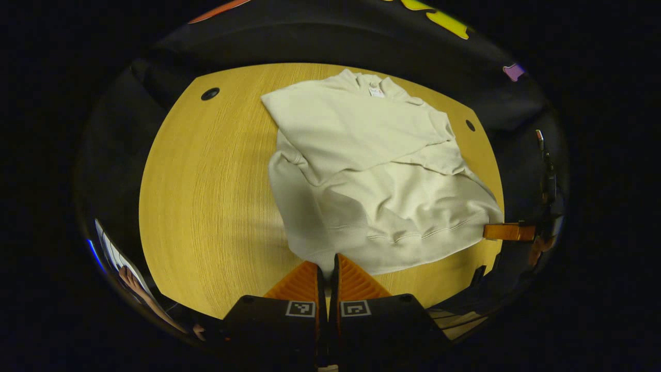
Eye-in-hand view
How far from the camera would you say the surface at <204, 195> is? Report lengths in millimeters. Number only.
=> 179
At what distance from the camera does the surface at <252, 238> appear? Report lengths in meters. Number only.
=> 0.179
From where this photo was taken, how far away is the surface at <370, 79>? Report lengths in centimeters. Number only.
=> 24.5
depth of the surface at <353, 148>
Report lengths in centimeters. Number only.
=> 20.6
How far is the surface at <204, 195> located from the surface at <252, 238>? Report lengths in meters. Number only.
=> 0.098
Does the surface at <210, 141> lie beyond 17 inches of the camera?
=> no
